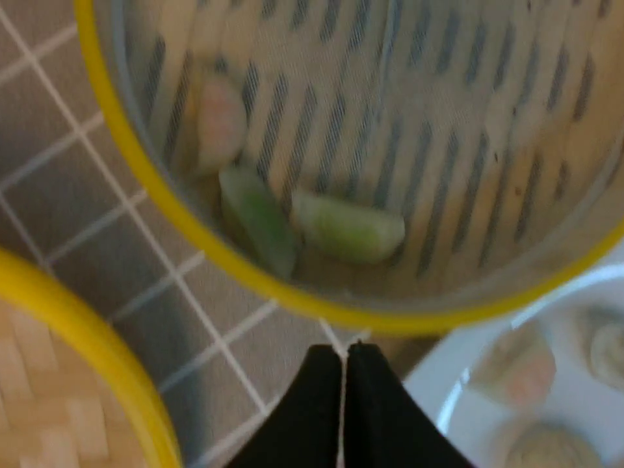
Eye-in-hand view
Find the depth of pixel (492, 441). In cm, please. 28.5 cm.
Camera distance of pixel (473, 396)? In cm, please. 28.5 cm.
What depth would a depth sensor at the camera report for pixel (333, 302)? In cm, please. 23.5 cm.
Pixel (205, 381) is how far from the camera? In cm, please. 29.1 cm.
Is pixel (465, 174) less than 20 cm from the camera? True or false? False.
